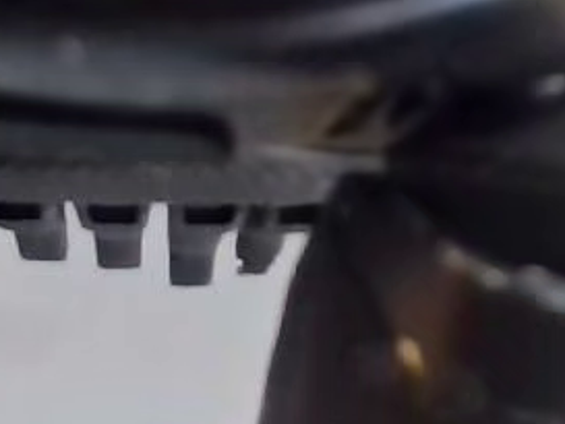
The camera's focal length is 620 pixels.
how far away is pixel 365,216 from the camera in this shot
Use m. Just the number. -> 0.058
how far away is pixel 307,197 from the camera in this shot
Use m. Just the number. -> 0.068
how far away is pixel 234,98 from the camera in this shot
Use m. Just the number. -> 0.053
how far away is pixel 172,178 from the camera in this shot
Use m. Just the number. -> 0.063
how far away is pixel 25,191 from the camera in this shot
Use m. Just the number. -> 0.070
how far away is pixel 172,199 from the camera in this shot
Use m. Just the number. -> 0.071
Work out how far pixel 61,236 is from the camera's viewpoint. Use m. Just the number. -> 0.100
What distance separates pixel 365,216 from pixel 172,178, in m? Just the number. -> 0.019
